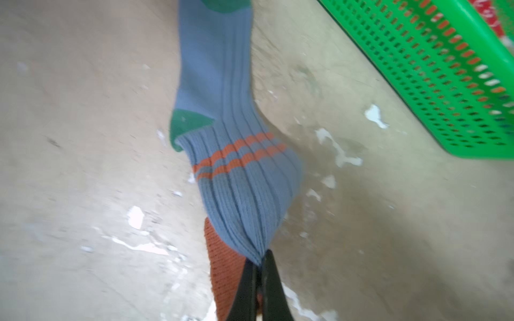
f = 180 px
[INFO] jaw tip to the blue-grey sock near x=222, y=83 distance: 15.6 centimetres
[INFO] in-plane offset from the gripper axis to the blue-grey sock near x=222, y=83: left 3.5 centimetres, up 7.1 centimetres
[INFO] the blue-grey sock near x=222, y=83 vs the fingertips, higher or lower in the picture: higher
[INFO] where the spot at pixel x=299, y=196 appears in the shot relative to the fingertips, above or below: above
